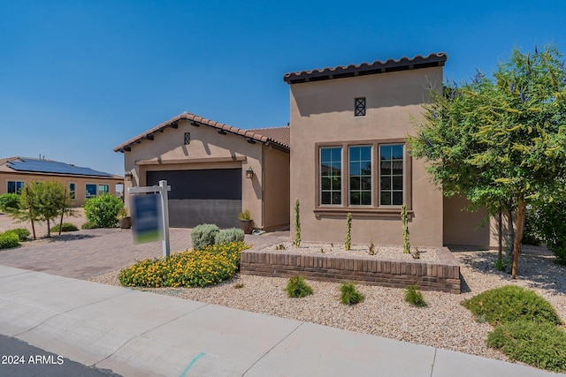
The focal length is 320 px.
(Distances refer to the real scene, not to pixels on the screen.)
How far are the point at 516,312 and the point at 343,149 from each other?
604 cm

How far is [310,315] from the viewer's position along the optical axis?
4.66 metres

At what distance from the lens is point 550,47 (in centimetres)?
543

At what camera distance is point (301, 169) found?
32.3 ft

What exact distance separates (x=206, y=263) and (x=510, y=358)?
5106 mm

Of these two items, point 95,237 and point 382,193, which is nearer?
point 382,193

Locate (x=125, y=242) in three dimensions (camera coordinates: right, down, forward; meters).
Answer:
(-5.57, 1.90, 11.19)

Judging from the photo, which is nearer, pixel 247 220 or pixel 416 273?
pixel 416 273

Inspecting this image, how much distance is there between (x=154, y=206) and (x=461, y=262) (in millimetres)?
7153

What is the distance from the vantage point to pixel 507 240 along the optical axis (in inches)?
338

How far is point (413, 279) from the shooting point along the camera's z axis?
222 inches

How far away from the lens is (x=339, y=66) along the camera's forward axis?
922cm

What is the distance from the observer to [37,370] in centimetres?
341

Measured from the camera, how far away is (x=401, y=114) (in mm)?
8953

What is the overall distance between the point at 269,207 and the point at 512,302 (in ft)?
30.9

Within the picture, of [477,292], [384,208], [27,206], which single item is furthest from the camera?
[27,206]

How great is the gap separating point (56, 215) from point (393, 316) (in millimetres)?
12690

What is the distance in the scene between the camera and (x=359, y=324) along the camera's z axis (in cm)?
433

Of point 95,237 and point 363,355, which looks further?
point 95,237

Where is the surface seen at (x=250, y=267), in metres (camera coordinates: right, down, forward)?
(-0.69, 1.68, 6.78)

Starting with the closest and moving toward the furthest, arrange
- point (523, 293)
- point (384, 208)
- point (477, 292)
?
point (523, 293) → point (477, 292) → point (384, 208)

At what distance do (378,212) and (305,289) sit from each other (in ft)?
14.5

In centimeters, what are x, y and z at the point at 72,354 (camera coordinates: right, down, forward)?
(-252, 198, 379)
